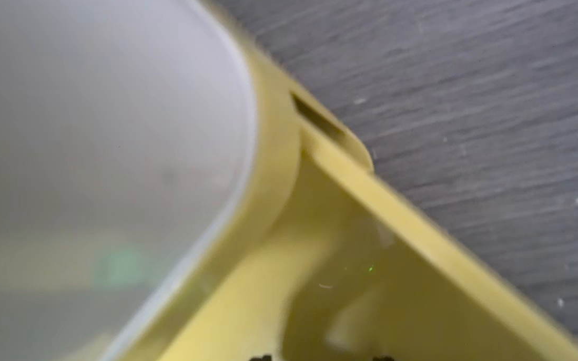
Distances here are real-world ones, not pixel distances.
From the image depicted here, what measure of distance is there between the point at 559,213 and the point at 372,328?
0.186 feet

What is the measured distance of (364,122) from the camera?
102 millimetres

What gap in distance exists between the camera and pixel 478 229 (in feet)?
0.293

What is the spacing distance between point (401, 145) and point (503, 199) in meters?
0.030

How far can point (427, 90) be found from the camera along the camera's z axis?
0.095 m

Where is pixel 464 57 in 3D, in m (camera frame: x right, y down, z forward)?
(0.048, -0.031, 0.091)

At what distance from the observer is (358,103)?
103 millimetres

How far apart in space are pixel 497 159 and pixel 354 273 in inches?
1.95

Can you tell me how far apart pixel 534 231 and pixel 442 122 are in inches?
1.38

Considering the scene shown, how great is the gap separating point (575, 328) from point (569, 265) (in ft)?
0.048

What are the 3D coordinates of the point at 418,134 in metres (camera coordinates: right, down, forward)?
(0.037, -0.012, 0.096)

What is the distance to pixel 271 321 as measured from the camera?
11.3cm

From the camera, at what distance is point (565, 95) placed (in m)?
0.081

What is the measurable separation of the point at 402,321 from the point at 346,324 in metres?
0.016

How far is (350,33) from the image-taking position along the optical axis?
105 millimetres

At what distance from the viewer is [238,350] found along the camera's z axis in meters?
0.117

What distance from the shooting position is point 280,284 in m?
0.112

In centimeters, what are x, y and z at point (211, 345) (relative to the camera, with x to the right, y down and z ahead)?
(-2.5, 5.1, 12.1)
